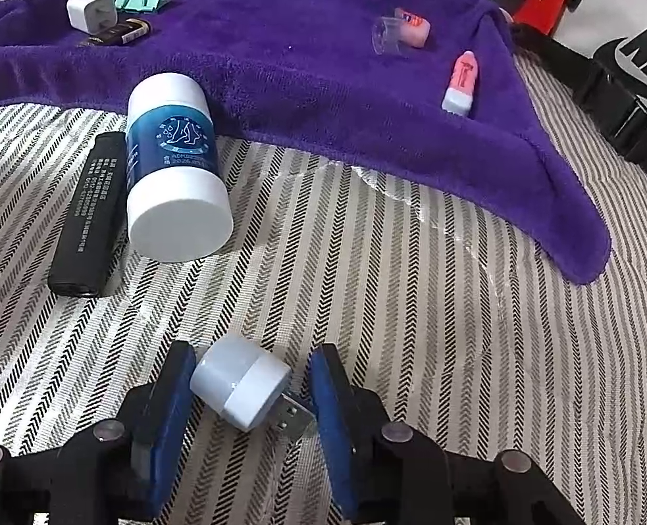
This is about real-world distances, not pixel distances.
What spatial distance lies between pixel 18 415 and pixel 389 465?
11.3 cm

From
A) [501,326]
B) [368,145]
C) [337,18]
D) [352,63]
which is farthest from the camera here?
[337,18]

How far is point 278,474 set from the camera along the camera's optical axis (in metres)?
0.106

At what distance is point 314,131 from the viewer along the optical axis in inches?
6.70

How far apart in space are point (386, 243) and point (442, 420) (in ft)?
0.236

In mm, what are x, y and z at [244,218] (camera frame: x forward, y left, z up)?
(156, 31, 17)

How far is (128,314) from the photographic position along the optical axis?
0.411 ft

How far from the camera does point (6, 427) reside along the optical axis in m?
0.092

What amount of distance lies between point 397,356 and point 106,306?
0.102 m

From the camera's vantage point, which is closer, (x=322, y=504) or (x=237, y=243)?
(x=322, y=504)

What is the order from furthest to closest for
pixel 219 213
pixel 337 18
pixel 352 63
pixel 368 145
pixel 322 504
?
pixel 337 18 > pixel 352 63 > pixel 368 145 > pixel 219 213 > pixel 322 504

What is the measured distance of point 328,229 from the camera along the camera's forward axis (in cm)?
15.9

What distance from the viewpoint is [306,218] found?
160 millimetres

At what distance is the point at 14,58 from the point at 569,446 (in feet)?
1.039

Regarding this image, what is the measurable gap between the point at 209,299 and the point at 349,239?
0.192 feet

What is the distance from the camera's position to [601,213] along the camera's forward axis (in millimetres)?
203

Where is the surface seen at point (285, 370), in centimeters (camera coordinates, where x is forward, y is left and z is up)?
(10.5, 1.0, -2.9)

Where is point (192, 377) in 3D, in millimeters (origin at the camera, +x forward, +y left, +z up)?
(105, 35, -32)

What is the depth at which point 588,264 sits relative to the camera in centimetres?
16.0

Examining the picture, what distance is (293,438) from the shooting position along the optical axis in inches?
4.44

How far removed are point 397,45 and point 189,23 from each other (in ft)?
0.470

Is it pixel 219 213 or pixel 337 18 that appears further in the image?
pixel 337 18

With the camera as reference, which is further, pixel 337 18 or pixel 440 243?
pixel 337 18
